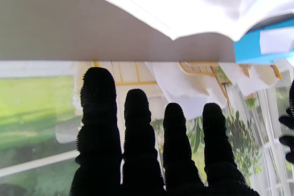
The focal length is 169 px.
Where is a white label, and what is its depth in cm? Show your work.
Pixel: (278, 39)
Edge pixels: (277, 28), (279, 53)
Span in pixels = √((279 − 277)² + (53 − 28)²) = 25 px
Physical span ≈ 4.4 cm
Distance = focal length × physical span ÷ span in pixels = 169 × 4.4 ÷ 25 = 29.7 cm
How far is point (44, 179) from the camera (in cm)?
33.6
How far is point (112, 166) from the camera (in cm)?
8.8
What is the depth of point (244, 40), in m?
0.34
